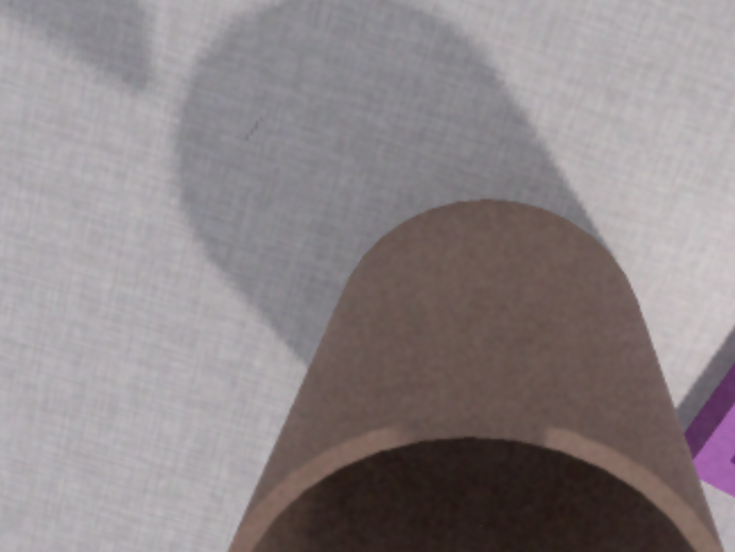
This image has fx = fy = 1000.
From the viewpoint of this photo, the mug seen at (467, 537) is 22.6 centimeters away.
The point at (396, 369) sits 14.7 centimeters from the camera.
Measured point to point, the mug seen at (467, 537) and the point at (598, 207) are 8.1 centimeters apart.
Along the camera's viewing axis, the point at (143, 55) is 22.7 centimeters out.
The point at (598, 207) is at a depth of 22.4 centimeters.
